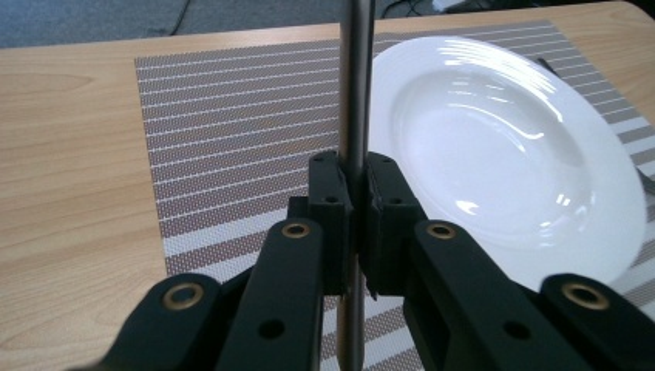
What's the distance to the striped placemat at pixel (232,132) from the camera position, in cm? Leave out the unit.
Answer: 23.6
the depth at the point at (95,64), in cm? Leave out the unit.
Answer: 24.5
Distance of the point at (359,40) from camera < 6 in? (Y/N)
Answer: Y.
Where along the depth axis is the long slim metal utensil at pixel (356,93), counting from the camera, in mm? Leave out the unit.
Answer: 88
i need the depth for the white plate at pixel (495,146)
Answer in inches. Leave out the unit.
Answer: 10.4
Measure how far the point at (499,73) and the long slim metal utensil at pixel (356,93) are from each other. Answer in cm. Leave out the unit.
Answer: 24.2
